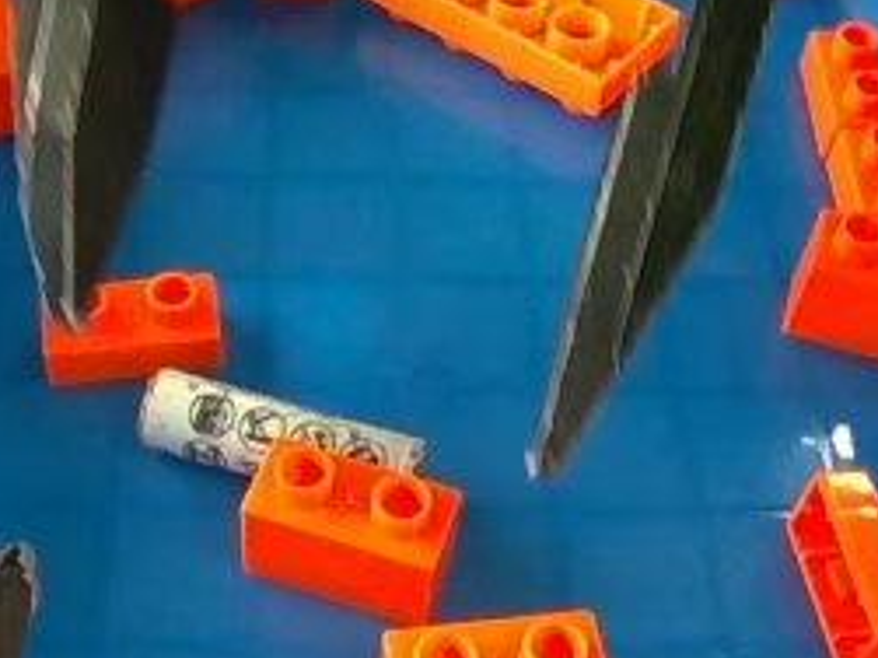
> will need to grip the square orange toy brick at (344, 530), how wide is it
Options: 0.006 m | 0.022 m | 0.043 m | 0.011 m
0.022 m
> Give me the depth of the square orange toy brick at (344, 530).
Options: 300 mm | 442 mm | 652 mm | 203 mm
203 mm
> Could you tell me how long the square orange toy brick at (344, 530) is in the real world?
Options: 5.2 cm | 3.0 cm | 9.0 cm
3.0 cm
